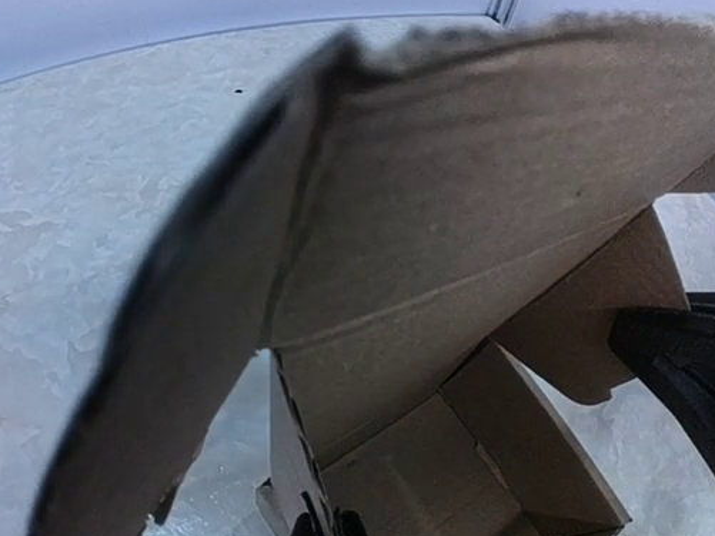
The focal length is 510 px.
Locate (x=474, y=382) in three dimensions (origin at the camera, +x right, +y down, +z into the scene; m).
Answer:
(0.054, 0.052, 0.224)

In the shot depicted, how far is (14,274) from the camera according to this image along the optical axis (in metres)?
0.254

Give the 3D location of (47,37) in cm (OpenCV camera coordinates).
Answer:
(-30.7, -23.6, 40.4)

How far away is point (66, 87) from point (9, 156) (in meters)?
0.102

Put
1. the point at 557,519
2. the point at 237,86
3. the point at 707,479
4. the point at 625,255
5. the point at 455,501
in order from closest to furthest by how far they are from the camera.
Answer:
the point at 625,255, the point at 557,519, the point at 455,501, the point at 707,479, the point at 237,86

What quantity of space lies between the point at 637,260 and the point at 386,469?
154 millimetres

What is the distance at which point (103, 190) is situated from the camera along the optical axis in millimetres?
311

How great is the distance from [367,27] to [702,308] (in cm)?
53.8

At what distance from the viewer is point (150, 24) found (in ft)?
1.528

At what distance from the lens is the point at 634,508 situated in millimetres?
241

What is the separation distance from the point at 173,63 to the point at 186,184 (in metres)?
0.180

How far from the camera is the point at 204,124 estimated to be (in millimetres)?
376

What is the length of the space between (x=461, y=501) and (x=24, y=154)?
37.4cm

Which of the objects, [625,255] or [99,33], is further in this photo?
[99,33]

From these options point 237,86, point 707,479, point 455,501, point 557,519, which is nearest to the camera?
point 557,519

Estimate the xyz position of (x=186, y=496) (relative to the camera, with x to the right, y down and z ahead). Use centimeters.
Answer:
(-7.7, 10.4, 20.4)

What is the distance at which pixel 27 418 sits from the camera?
0.672 ft

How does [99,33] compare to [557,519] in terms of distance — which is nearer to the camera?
[557,519]

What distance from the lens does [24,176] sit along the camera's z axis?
0.304 meters

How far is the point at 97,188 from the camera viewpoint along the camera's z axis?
31.1 cm

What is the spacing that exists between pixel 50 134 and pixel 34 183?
5.9 cm

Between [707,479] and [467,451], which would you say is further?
[707,479]

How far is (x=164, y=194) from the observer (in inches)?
12.56
